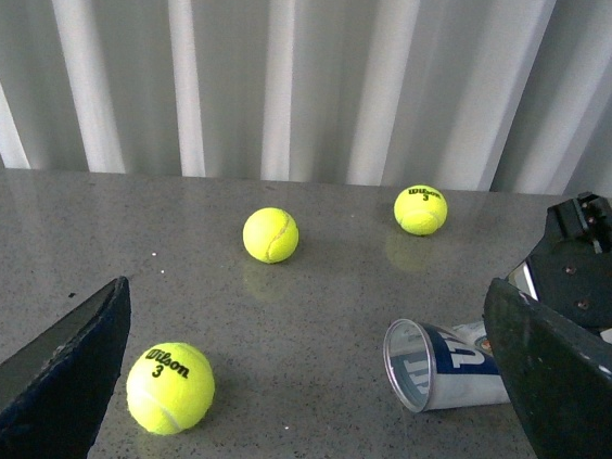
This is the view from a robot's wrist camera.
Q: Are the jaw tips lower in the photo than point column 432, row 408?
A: no
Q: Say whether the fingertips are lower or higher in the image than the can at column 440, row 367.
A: higher
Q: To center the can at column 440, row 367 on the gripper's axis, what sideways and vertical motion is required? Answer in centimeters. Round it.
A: 12 centimeters right and 20 centimeters down
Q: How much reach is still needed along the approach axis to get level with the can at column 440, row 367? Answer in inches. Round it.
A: 6 inches
